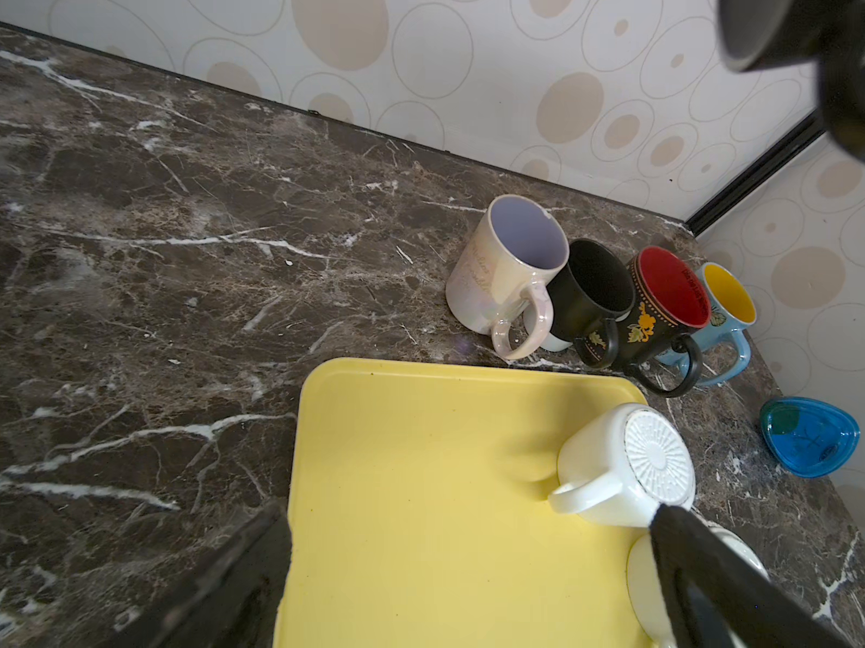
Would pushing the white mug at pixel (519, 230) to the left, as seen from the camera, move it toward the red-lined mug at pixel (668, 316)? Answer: no
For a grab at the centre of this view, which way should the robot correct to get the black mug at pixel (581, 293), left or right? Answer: right
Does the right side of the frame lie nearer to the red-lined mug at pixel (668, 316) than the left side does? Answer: yes
